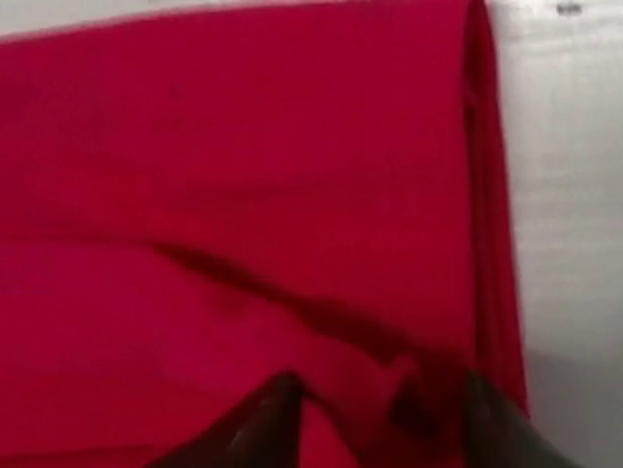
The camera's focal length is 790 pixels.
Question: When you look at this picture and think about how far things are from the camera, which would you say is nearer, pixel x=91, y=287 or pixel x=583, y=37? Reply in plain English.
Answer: Pixel x=583, y=37 sits closer.

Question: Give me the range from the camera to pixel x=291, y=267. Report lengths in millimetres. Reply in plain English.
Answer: Around 171 millimetres.

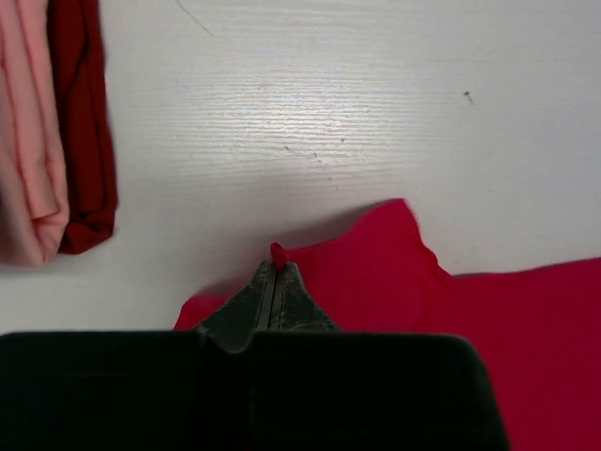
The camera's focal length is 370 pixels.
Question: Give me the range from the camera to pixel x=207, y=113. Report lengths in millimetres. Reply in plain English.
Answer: Around 235 millimetres.

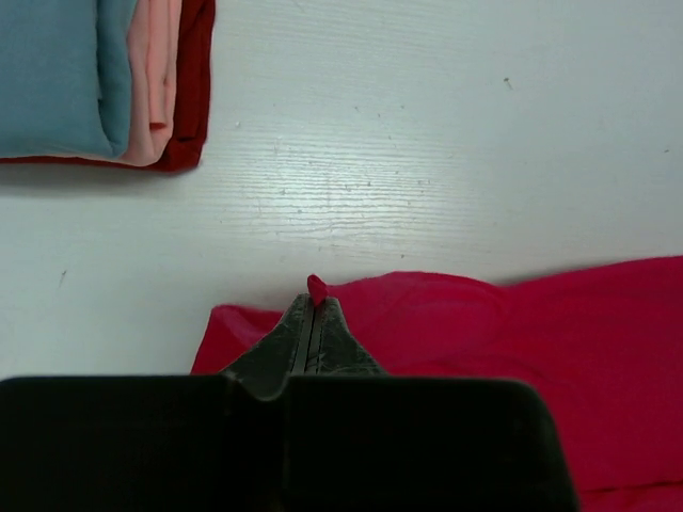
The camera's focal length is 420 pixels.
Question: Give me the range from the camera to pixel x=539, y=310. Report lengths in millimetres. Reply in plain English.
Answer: Around 342 millimetres.

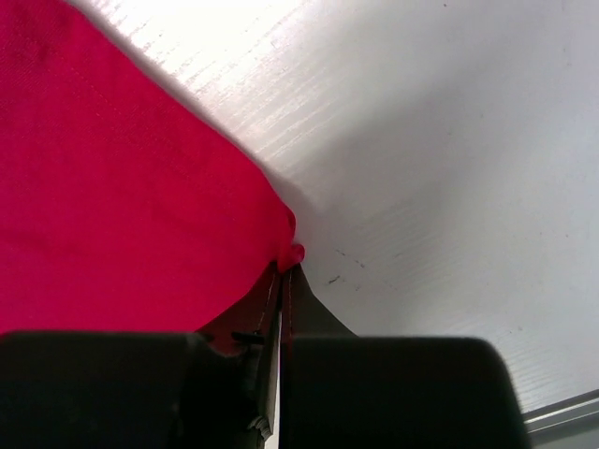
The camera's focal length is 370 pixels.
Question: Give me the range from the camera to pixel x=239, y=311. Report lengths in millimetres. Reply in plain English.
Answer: Around 92 millimetres.

